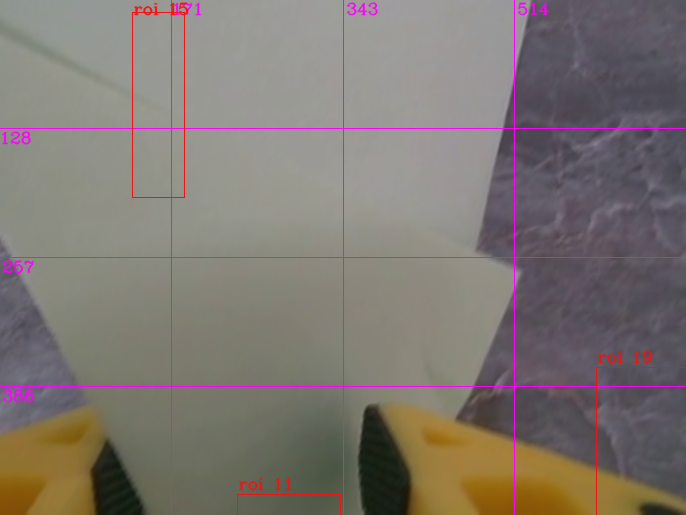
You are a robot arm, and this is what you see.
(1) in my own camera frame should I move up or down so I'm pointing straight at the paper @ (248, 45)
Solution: Up.
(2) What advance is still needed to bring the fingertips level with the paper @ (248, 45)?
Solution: 5 centimetres.
